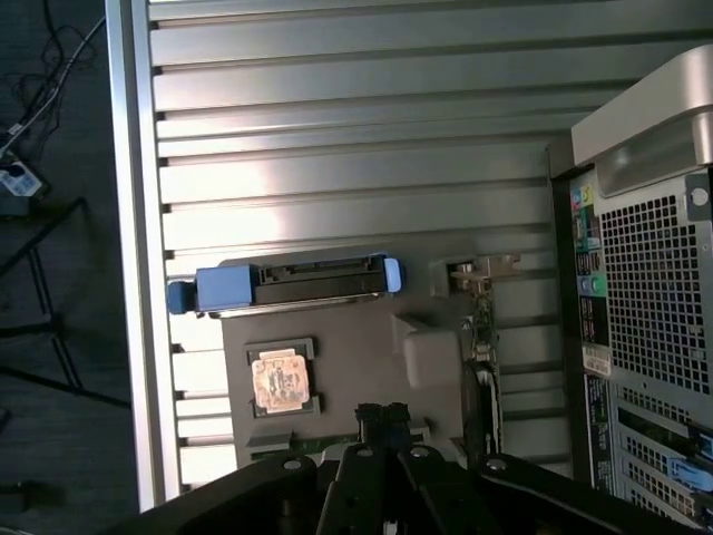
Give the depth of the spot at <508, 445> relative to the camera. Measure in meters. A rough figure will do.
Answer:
0.37
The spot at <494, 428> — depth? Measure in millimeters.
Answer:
292
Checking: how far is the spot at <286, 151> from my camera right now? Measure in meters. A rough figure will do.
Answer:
0.38
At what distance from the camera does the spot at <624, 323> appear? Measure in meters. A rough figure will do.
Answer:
0.30
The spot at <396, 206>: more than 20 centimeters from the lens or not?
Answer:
yes
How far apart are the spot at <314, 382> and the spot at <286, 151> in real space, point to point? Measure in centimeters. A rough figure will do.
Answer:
20
